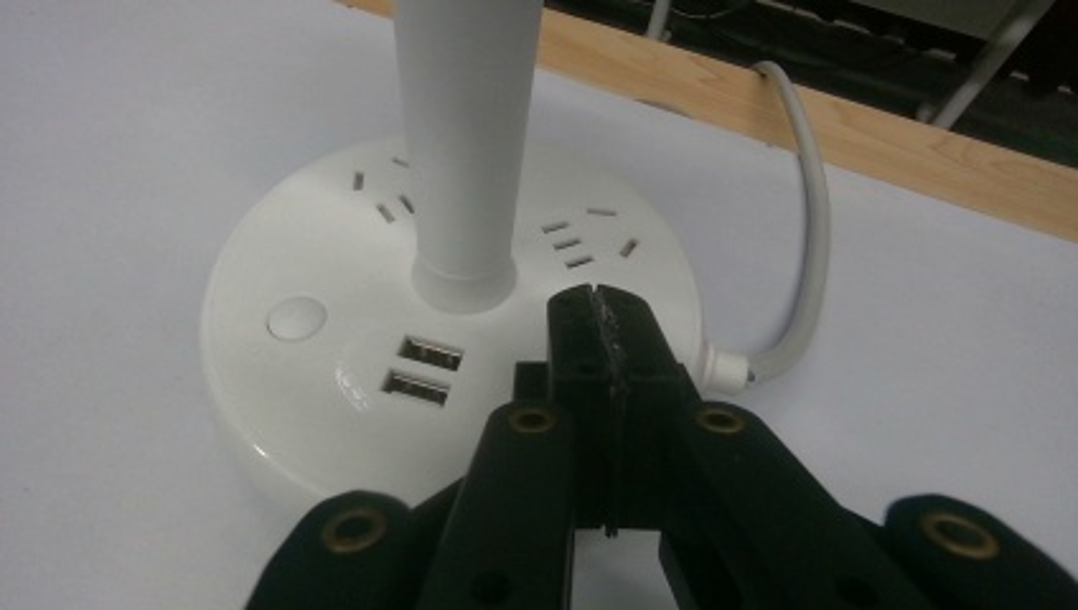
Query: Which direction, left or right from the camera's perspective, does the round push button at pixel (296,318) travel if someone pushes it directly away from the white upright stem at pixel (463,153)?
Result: left
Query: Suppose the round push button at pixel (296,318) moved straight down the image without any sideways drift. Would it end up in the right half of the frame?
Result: no
